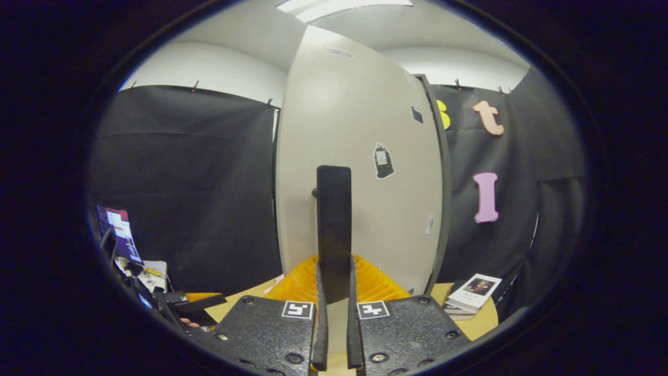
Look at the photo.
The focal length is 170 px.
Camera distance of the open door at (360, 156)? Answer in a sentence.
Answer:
The open door at (360, 156) lies at roughly 16 cm from the camera.
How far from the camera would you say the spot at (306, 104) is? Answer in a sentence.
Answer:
In this image, the depth of the spot at (306, 104) is roughly 14 cm.
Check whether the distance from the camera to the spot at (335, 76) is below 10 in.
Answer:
yes
